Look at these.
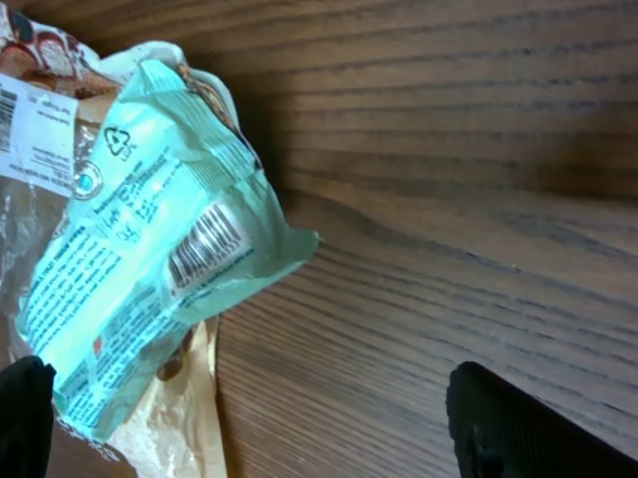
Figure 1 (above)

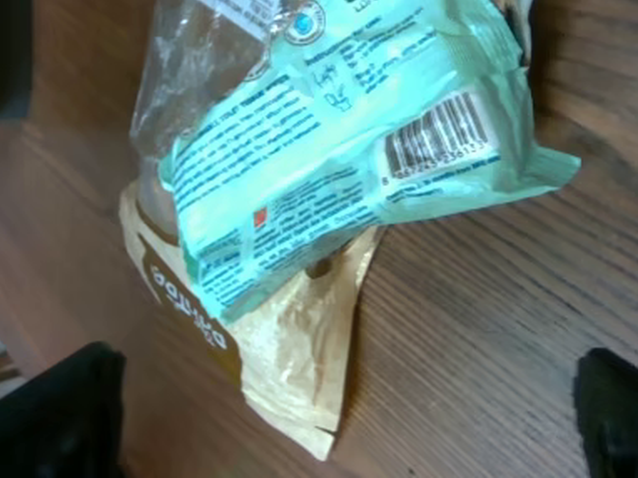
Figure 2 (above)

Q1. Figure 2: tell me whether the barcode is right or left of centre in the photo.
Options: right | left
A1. right

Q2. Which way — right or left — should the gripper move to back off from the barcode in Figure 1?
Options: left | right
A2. right

